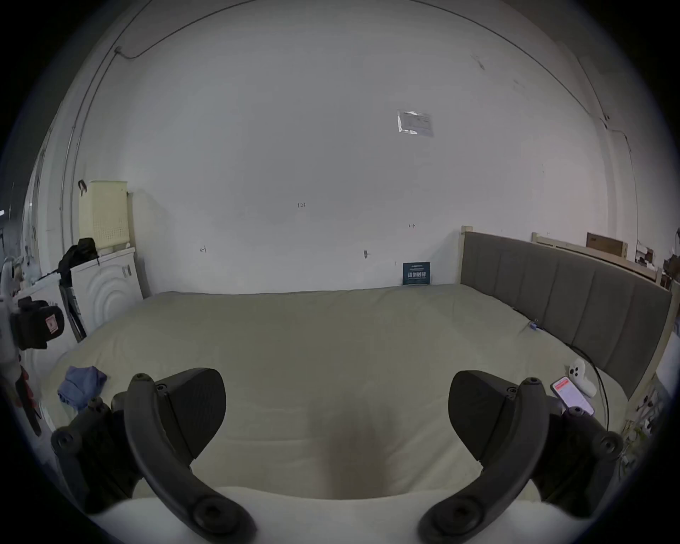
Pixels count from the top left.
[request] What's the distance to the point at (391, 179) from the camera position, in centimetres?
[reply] approximately 100.6 centimetres
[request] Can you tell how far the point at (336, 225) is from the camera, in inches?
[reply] approximately 41.5 inches
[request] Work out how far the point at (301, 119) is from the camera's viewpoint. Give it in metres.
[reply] approximately 0.886 metres
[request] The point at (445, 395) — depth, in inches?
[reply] approximately 13.8 inches
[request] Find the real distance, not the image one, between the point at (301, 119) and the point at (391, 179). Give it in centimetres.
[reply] approximately 60.5 centimetres
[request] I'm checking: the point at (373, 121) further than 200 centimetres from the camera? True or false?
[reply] false
